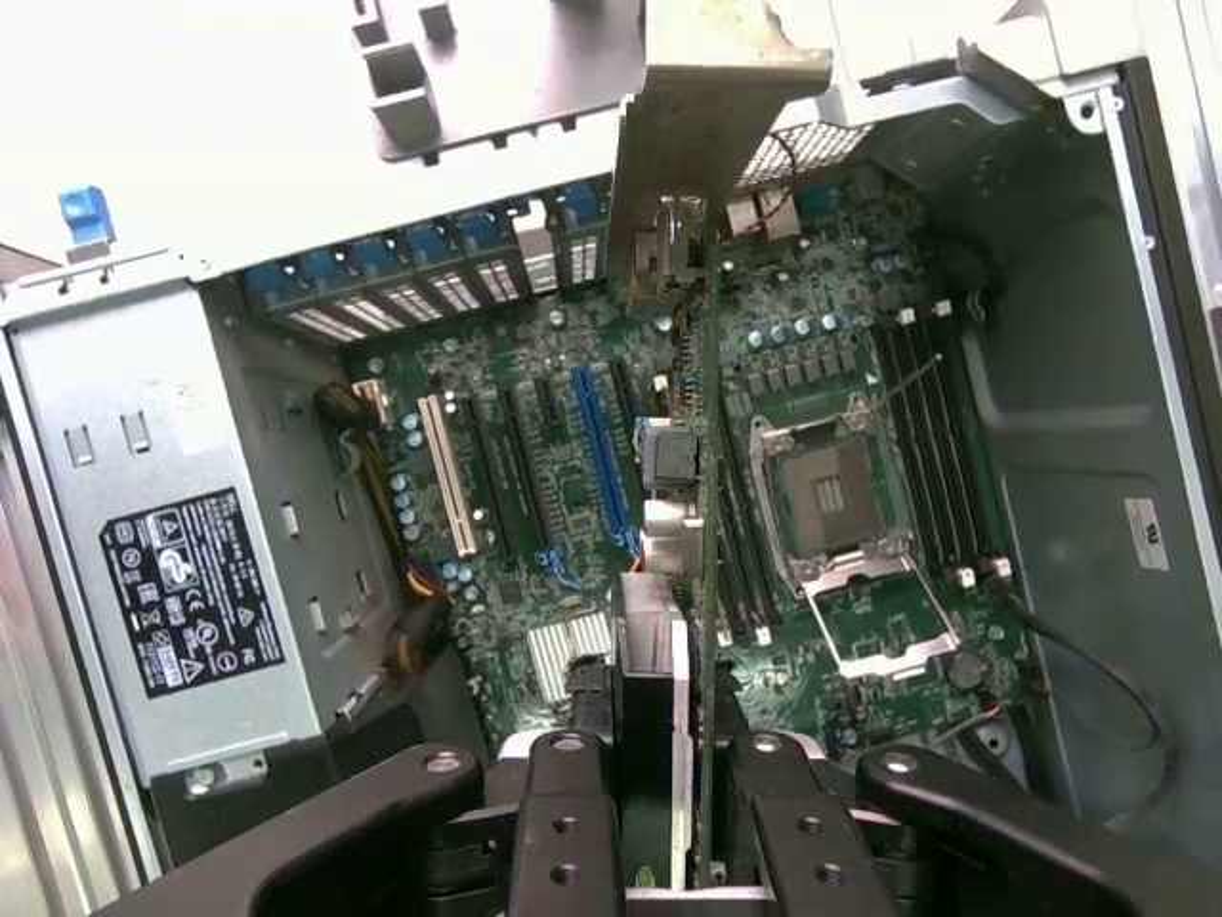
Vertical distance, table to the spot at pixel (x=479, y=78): 0 cm
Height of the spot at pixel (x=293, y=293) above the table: 13 cm
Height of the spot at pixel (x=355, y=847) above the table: 34 cm
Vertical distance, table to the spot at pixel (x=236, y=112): 0 cm
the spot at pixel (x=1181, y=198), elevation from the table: 17 cm
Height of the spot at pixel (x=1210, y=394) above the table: 16 cm
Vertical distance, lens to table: 43 cm
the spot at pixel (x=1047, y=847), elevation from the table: 34 cm
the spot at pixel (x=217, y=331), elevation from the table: 16 cm
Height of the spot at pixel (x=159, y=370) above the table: 16 cm
